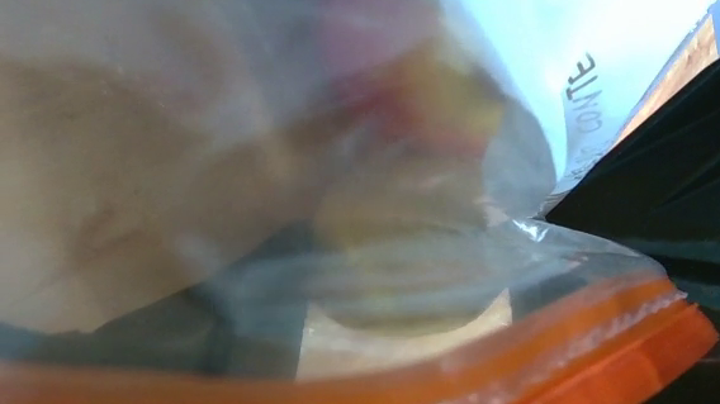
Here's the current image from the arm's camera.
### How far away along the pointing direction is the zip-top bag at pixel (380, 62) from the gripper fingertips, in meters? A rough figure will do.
0.05 meters from the fingertips.

